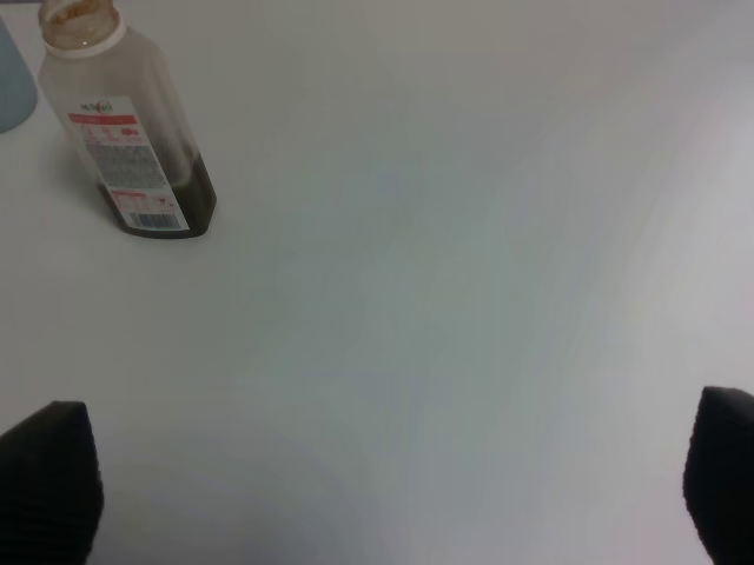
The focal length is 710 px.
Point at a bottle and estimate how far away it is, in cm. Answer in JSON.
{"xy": [106, 85], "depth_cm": 33.7}
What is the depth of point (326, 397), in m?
0.354
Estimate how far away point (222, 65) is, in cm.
54.1
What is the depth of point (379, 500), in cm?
31.9
